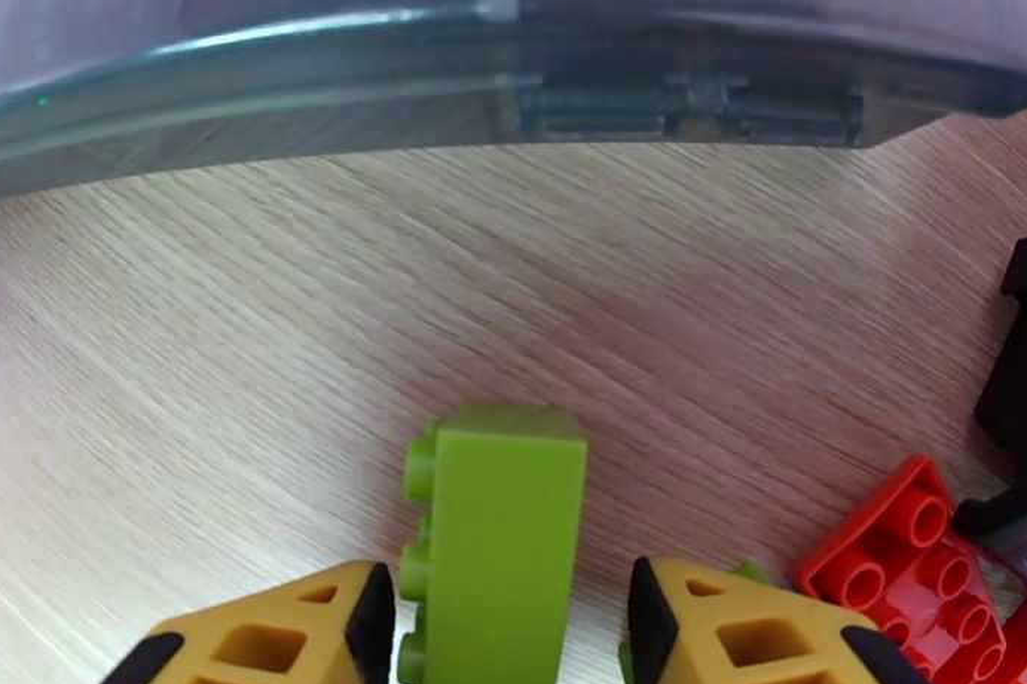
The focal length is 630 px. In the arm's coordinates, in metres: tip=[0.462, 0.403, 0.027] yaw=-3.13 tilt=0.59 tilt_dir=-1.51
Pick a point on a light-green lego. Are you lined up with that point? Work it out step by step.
Light-green lego: pixel (500, 525)
Going straight down, the gripper lands at: (515, 588)
Offset right in the picture ~ -0.002 m
Offset up in the picture ~ 0.016 m
Picture right, in the arm's axes = (cos(yaw), sin(yaw)) = (cos(-3.13), sin(-3.13)) = (-1.000, -0.012)
Picture up, in the arm's axes = (-sin(yaw), cos(yaw)) = (0.012, -1.000)
Move = offset right * picture right + offset up * picture up = -0.002 * (-1.000, -0.012) + 0.016 * (0.012, -1.000) = (0.002, -0.016) m
Goal = tip + move = (0.462, 0.403) + (0.002, -0.016) = (0.464, 0.387) m
Length of the move = sqrt(0.002**2 + (-0.016)**2) = 0.016 m
Lined up (within 0.02 m)? 0.016 < 0.02, so yes
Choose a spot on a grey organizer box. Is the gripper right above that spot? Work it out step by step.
Grey organizer box: pixel (483, 3)
Going straight down, the gripper lands at: (515, 588)
Offset right in the picture ~ -0.001 m
Offset up in the picture ~ 0.069 m
Picture right, in the arm's axes = (cos(yaw), sin(yaw)) = (cos(-3.13), sin(-3.13)) = (-1.000, -0.012)
Picture up, in the arm's axes = (-sin(yaw), cos(yaw)) = (0.012, -1.000)
Move = offset right * picture right + offset up * picture up = -0.001 * (-1.000, -0.012) + 0.069 * (0.012, -1.000) = (0.002, -0.069) m
Goal = tip + move = (0.462, 0.403) + (0.002, -0.069) = (0.464, 0.334) m
Length of the move = sqrt(0.002**2 + (-0.069)**2) = 0.069 m
Lined up (within 0.02 m)? 0.069 >= 0.02, so no
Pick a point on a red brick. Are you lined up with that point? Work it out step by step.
Red brick: pixel (898, 561)
Going straight down, the gripper lands at: (515, 588)
Offset right in the picture ~ 0.068 m
Offset up in the picture ~ -0.002 m
Picture right, in the arm's axes = (cos(yaw), sin(yaw)) = (cos(-3.13), sin(-3.13)) = (-1.000, -0.012)
Picture up, in the arm's axes = (-sin(yaw), cos(yaw)) = (0.012, -1.000)
Move = offset right * picture right + offset up * picture up = 0.068 * (-1.000, -0.012) + (-0.002) * (0.012, -1.000) = (-0.068, 0.001) m
Goal = tip + move = (0.462, 0.403) + (-0.068, 0.001) = (0.394, 0.404) m
Length of the move = sqrt((-0.068)**2 + 0.001**2) = 0.068 m
Lined up (within 0.02 m)? 0.068 >= 0.02, so no
